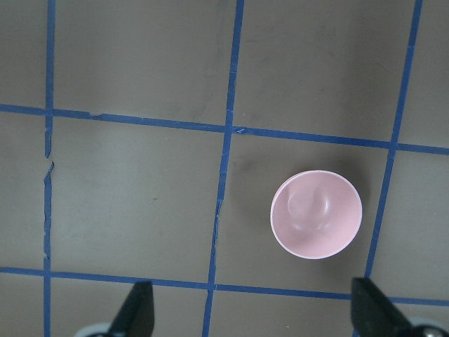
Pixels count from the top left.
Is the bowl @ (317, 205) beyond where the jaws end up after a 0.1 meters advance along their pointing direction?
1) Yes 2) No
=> 1
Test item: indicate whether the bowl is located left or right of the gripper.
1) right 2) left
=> 1
